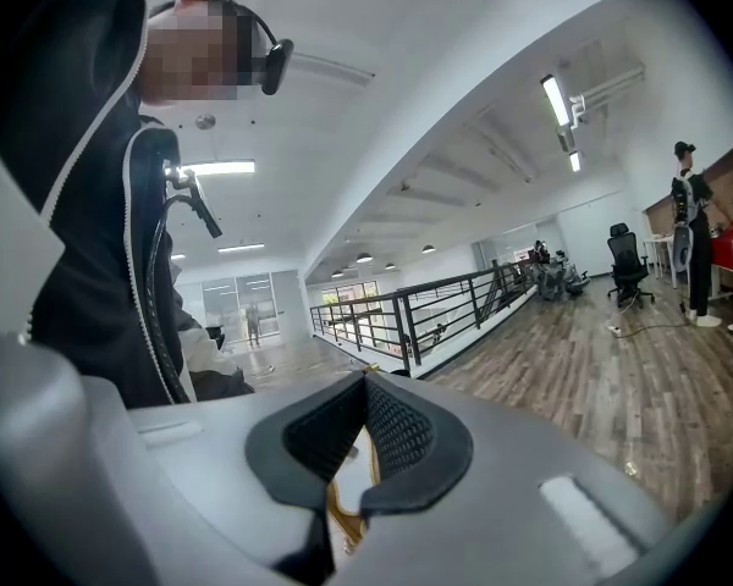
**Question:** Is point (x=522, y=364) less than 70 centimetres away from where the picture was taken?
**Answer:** Nope

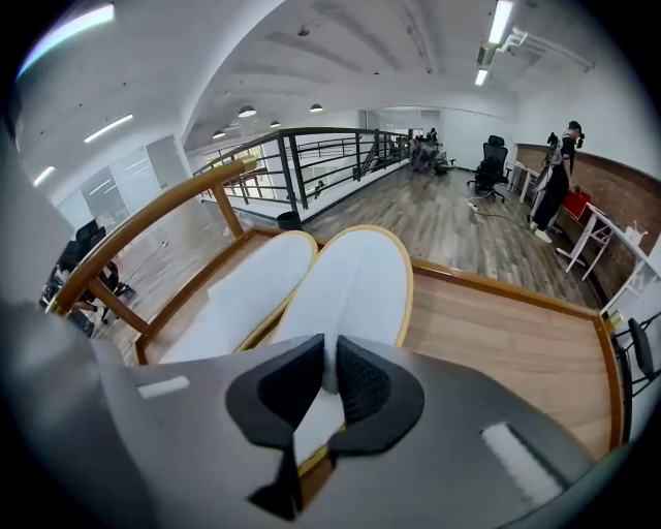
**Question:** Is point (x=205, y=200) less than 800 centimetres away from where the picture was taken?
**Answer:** Yep

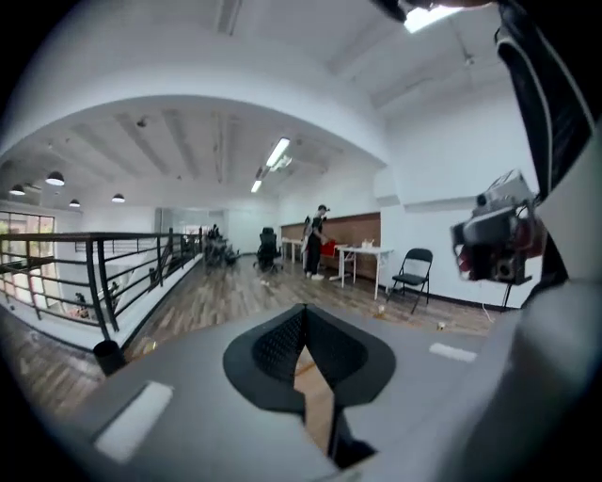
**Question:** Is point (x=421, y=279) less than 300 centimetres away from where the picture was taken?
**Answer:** Yep

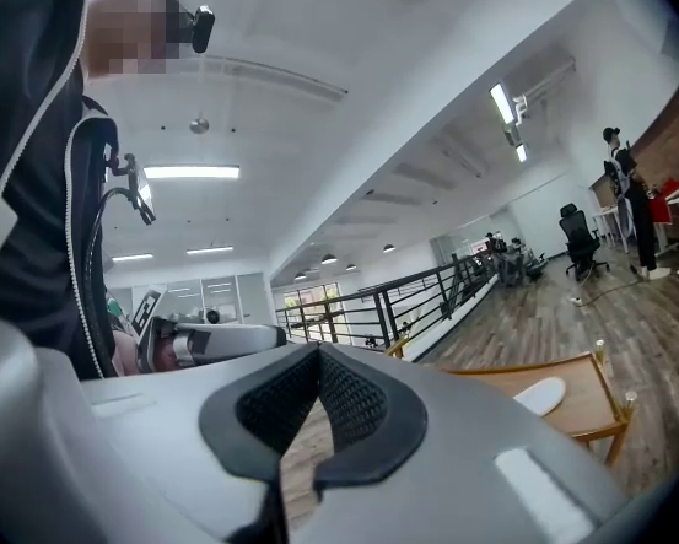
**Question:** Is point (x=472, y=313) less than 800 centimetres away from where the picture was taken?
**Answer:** Yep

